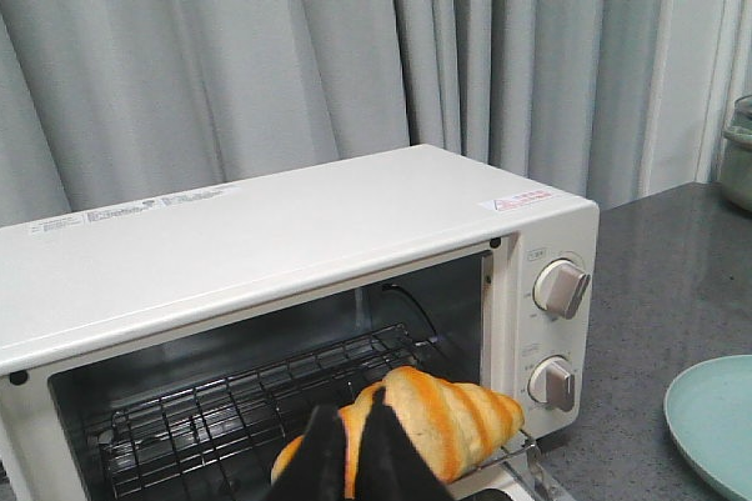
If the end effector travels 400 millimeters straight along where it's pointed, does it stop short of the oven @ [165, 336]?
No.
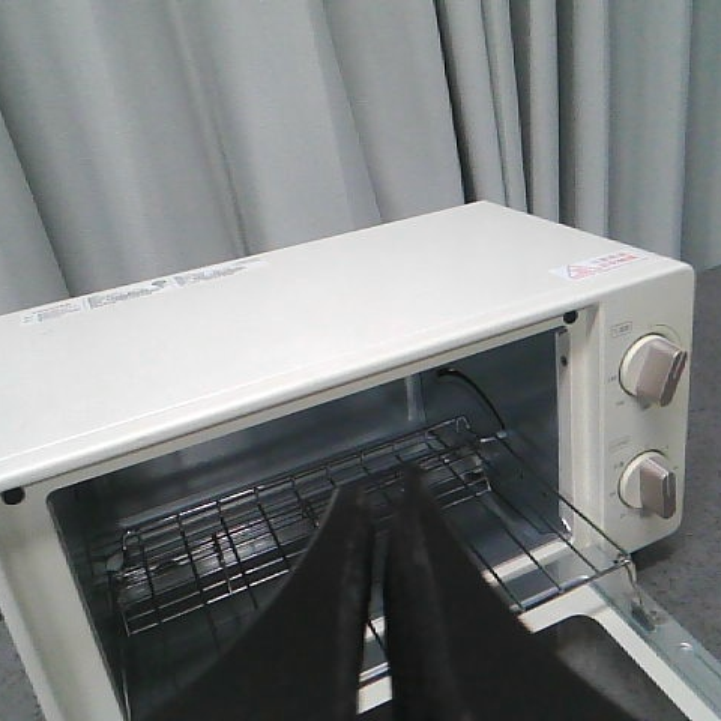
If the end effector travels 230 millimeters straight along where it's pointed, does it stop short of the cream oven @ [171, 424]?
No.
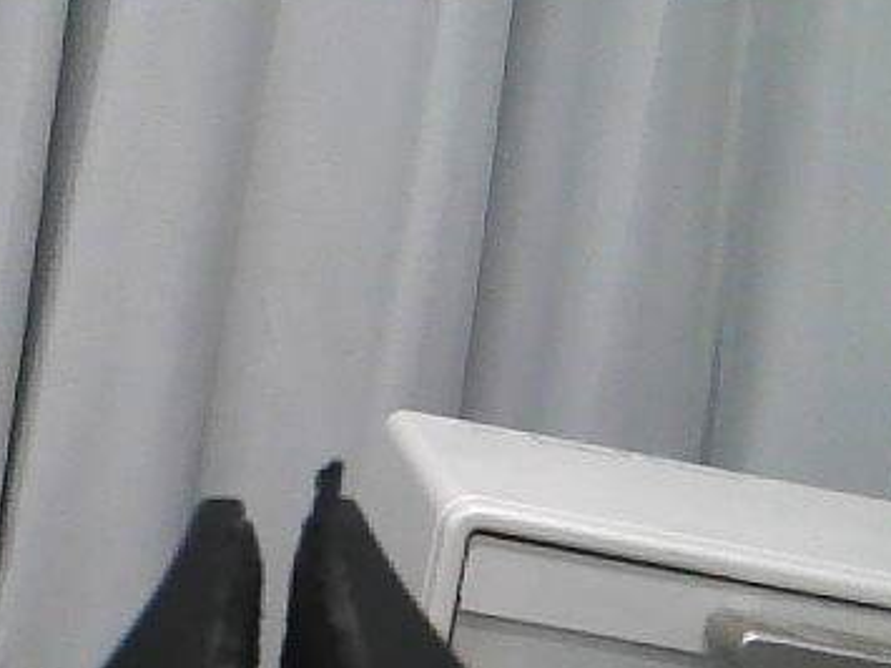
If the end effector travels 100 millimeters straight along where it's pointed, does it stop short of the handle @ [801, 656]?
Yes.
